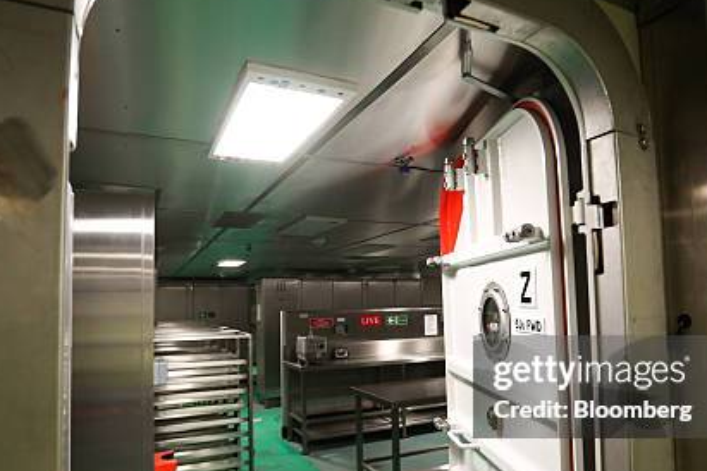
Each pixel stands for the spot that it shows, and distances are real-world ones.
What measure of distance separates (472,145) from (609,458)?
1150 millimetres

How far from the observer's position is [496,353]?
1554mm

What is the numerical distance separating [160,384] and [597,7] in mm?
2604

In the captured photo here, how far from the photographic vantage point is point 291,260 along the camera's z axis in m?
7.20

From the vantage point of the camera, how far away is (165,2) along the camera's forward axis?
127cm

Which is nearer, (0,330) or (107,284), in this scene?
(0,330)

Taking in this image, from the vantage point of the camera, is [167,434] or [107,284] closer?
[107,284]

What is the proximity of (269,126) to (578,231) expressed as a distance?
1335 mm

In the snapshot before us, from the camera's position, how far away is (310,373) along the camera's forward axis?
534cm

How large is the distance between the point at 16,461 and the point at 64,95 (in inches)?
20.8

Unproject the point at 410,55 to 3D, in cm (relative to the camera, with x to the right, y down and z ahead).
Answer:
(19, -58, 151)

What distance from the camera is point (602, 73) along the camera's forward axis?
115 cm

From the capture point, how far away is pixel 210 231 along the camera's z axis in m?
4.64

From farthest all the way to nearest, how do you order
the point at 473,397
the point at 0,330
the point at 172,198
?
the point at 172,198 → the point at 473,397 → the point at 0,330

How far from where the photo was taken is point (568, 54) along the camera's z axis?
3.83ft

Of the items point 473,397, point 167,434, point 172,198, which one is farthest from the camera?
point 172,198

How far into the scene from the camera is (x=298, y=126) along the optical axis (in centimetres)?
199

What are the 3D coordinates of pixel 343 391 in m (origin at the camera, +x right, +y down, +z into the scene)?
(-0.12, 1.94, 5.43)

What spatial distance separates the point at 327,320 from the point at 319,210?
6.90 feet

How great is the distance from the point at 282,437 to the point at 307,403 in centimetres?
67

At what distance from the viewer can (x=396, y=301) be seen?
28.5 ft

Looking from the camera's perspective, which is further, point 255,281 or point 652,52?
point 255,281

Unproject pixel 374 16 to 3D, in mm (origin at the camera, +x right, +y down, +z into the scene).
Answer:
(62, -615, 1324)
